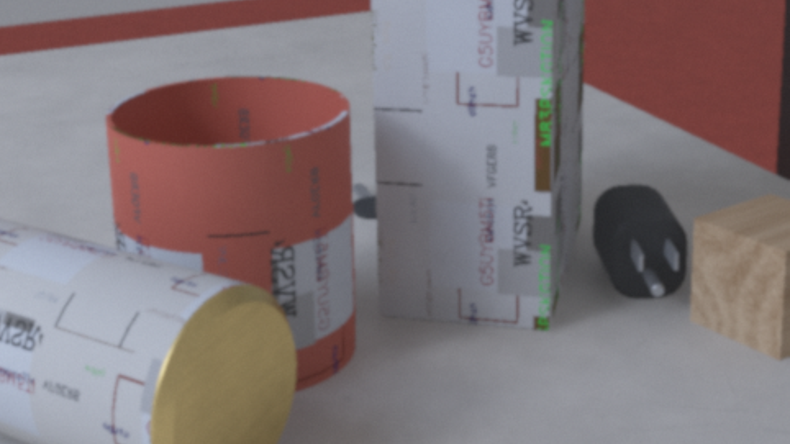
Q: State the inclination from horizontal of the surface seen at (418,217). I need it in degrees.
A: ~90°
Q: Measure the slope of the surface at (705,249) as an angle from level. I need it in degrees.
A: ~90°
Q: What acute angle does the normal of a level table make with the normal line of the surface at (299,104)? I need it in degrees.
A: ~90°
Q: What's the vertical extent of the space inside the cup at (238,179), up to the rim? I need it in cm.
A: ~9 cm
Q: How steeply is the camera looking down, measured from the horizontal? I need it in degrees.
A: ~21°
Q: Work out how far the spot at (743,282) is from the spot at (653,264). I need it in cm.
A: ~5 cm
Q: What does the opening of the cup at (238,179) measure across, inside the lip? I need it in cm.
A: ~8 cm
